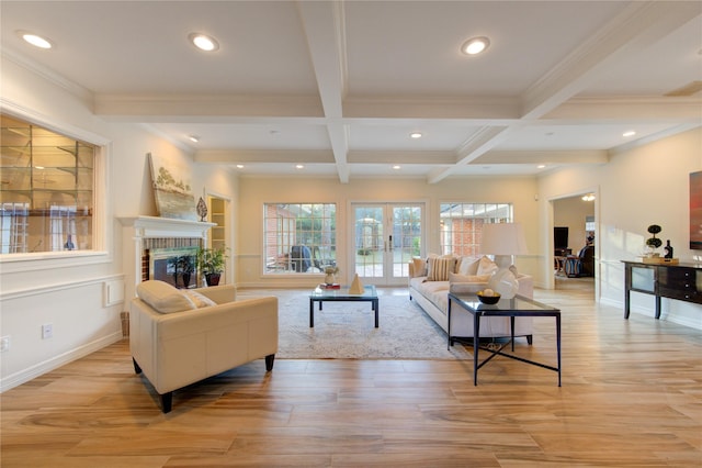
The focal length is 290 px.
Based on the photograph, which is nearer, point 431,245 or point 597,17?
point 597,17

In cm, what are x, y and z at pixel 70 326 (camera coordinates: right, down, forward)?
(-258, 85, 268)

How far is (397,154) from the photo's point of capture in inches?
191

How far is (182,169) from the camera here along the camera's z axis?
172 inches

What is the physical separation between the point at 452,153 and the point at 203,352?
453 cm

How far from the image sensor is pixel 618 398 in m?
2.07

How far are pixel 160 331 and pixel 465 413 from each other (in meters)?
2.04

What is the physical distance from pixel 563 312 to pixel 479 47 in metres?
4.10

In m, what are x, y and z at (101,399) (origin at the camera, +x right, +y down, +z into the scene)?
(-1.77, 1.17, 2.06)

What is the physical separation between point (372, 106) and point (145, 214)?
10.1ft

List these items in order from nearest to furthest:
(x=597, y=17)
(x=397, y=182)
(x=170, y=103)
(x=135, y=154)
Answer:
(x=597, y=17), (x=170, y=103), (x=135, y=154), (x=397, y=182)

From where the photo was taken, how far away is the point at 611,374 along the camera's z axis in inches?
95.3

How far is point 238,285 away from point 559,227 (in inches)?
378

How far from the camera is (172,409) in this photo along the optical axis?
1950mm

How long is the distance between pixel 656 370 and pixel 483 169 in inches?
165

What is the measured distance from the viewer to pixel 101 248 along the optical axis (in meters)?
3.01

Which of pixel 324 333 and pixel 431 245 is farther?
pixel 431 245

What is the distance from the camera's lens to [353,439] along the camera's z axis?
1668mm

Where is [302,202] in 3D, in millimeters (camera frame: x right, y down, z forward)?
(-1092, -700, 6496)

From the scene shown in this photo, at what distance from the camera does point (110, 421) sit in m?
1.83

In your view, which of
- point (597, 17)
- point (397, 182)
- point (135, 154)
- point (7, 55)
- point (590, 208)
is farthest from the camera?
point (590, 208)

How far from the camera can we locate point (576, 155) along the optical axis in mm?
4805

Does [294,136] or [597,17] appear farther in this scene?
[294,136]
